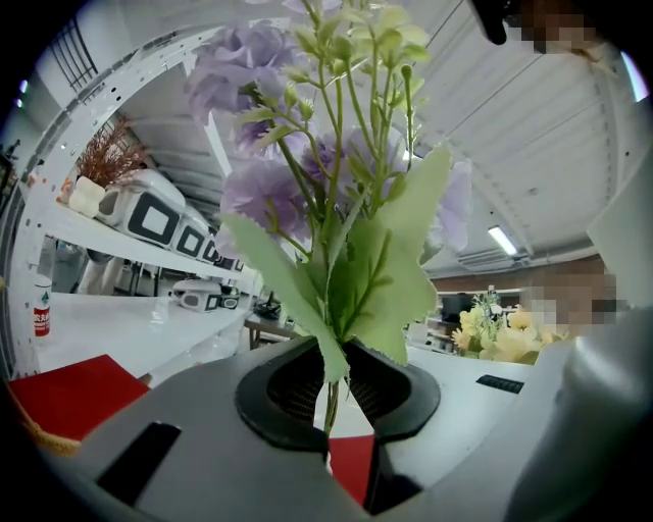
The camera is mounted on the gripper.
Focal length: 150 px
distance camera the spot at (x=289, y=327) 1407 millimeters.
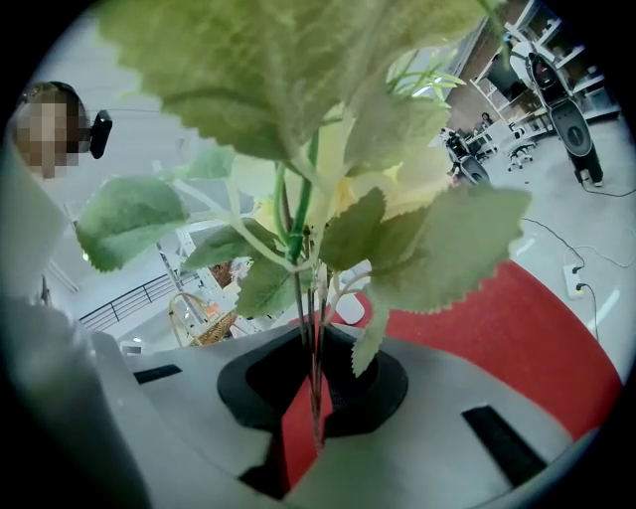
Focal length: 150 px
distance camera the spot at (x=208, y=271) 577 millimeters.
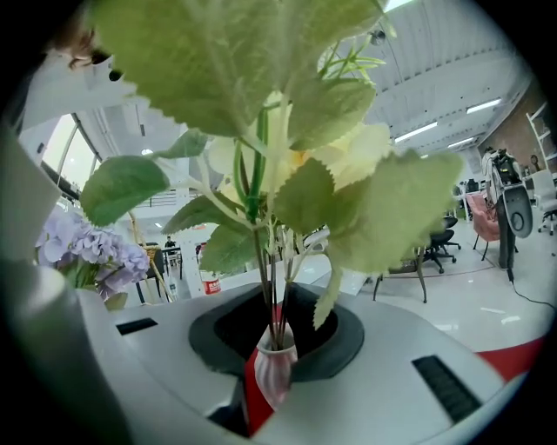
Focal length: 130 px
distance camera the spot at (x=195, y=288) 399 millimeters.
